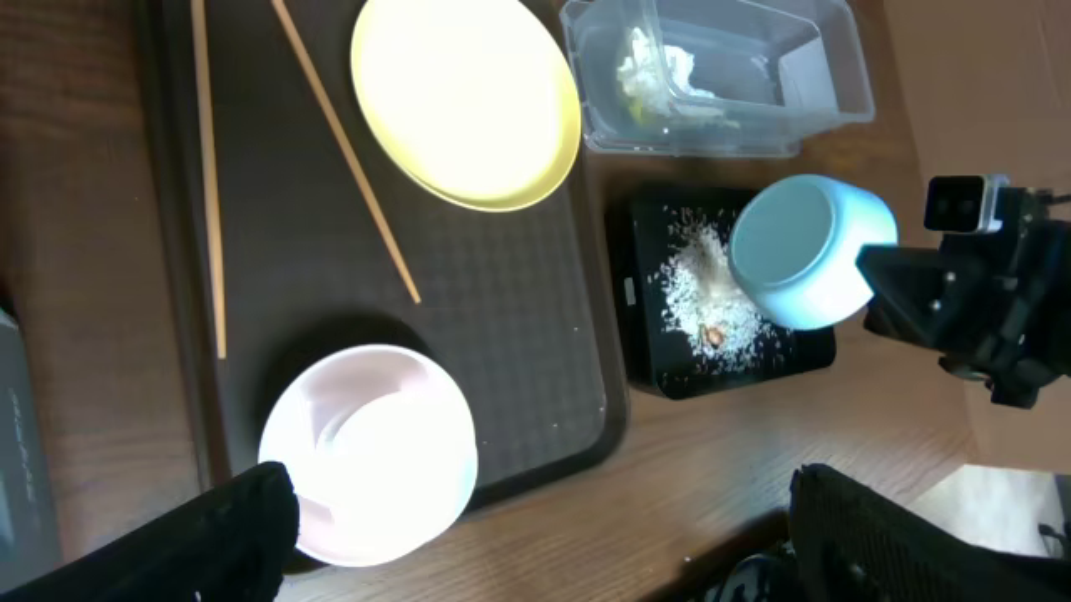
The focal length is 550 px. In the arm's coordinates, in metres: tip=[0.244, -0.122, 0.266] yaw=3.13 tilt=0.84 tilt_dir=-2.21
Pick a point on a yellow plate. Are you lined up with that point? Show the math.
Yellow plate: pixel (462, 77)
Spot straight below the gripper: (294, 432)
Error right in the image ≈ 0.099 m
Error up in the image ≈ 0.261 m
Image right, in the arm's axes = (cos(yaw), sin(yaw)) = (cos(3.13), sin(3.13)) = (-1.000, 0.012)
Image up, in the arm's axes = (-sin(yaw), cos(yaw)) = (-0.012, -1.000)
Move = error right × image right + error up × image up = 0.099 × (-1.000, 0.012) + 0.261 × (-0.012, -1.000) = (-0.102, -0.260) m
Goal = tip + move = (0.244, -0.122) + (-0.102, -0.260) = (0.142, -0.382) m
Distance to move = √((-0.102)² + (-0.260)²) = 0.279 m
Lined up (within 0.02 m)? 0.279 ≥ 0.02, so no
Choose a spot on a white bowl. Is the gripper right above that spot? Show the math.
White bowl: pixel (370, 433)
Spot straight below the gripper: (294, 432)
Error right in the image ≈ 0.048 m
Error up in the image ≈ -0.002 m
Image right, in the arm's axes = (cos(yaw), sin(yaw)) = (cos(3.13), sin(3.13)) = (-1.000, 0.012)
Image up, in the arm's axes = (-sin(yaw), cos(yaw)) = (-0.012, -1.000)
Move = error right × image right + error up × image up = 0.048 × (-1.000, 0.012) + (-0.002) × (-0.012, -1.000) = (-0.048, 0.003) m
Goal = tip + move = (0.244, -0.122) + (-0.048, 0.003) = (0.196, -0.119) m
Distance to move = √((-0.048)² + 0.003²) = 0.048 m
Lined up (within 0.02 m)? 0.048 ≥ 0.02, so no
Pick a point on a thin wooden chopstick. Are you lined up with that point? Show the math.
Thin wooden chopstick: pixel (295, 35)
Spot straight below the gripper: (294, 432)
Error right in the image ≈ -0.019 m
Error up in the image ≈ 0.251 m
Image right, in the arm's axes = (cos(yaw), sin(yaw)) = (cos(3.13), sin(3.13)) = (-1.000, 0.012)
Image up, in the arm's axes = (-sin(yaw), cos(yaw)) = (-0.012, -1.000)
Move = error right × image right + error up × image up = -0.019 × (-1.000, 0.012) + 0.251 × (-0.012, -1.000) = (0.016, -0.251) m
Goal = tip + move = (0.244, -0.122) + (0.016, -0.251) = (0.260, -0.373) m
Distance to move = √(0.016² + (-0.251)²) = 0.252 m
Lined up (within 0.02 m)? 0.252 ≥ 0.02, so no
